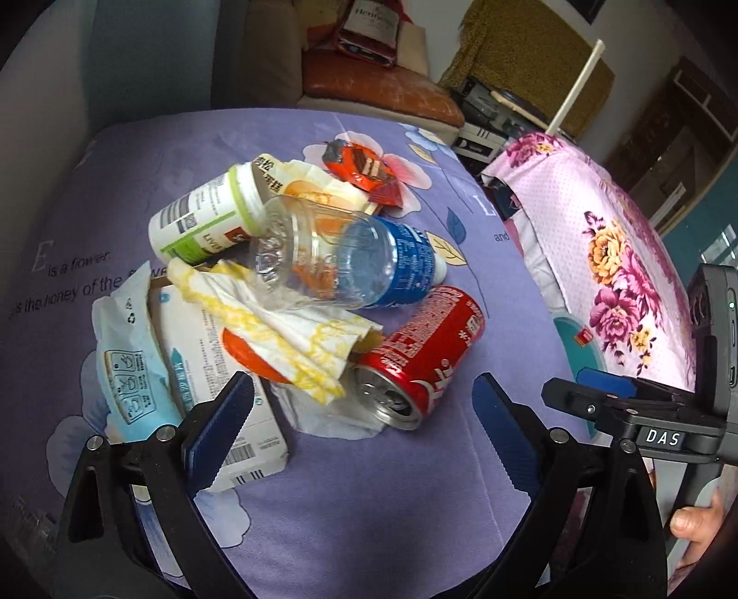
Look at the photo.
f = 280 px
(1) Compute the depth of the red snack wrapper in camera coordinates. (Unit: millimetres)
Solution: 247 millimeters.
(2) In the actual world, the red soda can near (415, 355) is how far from the spot at pixel (410, 108), in millimetres?
Solution: ~977 millimeters
(3) Find the depth of the spot at pixel (530, 125). (Unit: millimetres)
Solution: Somewhere near 1186 millimeters.
(4) Checking: how far is the spot at pixel (377, 284) from my camera right now, in millimetres?
Solution: Roughly 175 millimeters.
(5) Is a crumpled yellow-white napkin visible?
Solution: Yes.
